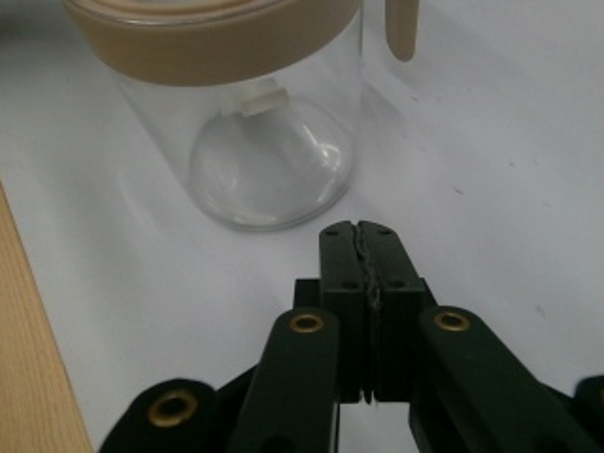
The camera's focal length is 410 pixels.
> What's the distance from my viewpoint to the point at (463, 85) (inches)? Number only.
7.5
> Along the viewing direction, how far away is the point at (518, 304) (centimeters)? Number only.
14.1
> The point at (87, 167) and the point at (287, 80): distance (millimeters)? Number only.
128
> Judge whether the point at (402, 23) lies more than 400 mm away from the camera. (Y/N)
N
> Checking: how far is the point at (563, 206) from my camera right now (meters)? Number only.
0.157
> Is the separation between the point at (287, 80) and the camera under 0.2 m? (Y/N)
Y
